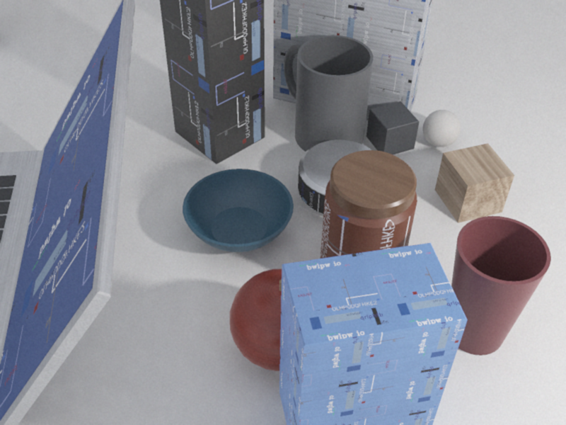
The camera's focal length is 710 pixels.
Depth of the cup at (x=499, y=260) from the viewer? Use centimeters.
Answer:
57.3 centimetres
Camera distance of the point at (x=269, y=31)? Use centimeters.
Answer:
93.4 centimetres
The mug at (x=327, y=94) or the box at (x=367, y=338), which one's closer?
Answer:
the box
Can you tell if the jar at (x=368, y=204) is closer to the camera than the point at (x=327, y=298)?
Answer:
nope
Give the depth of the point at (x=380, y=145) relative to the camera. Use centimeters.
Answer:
75.4 centimetres
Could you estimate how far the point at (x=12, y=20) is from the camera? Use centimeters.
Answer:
94.4 centimetres
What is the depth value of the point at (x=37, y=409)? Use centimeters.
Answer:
54.3 centimetres
